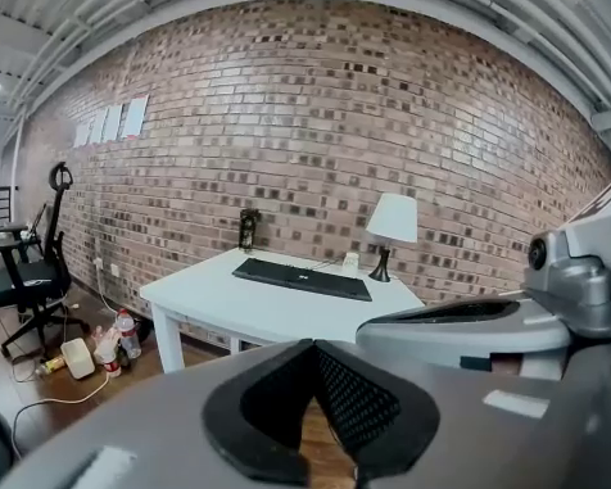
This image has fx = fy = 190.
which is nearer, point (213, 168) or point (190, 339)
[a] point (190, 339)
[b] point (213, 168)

b

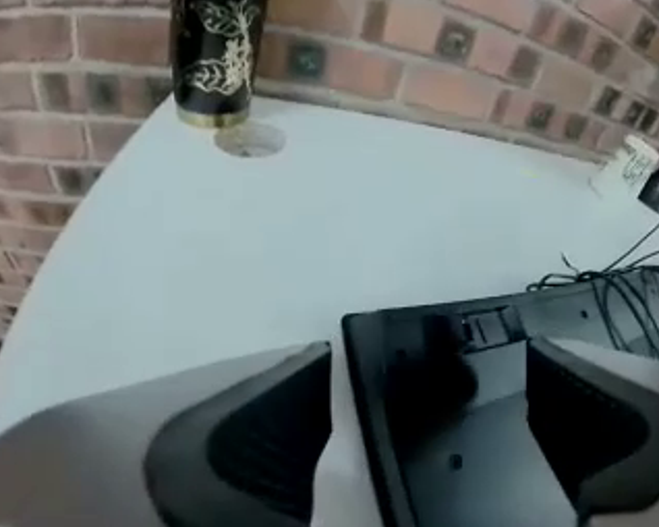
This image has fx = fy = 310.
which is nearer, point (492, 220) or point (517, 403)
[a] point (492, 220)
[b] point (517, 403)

b

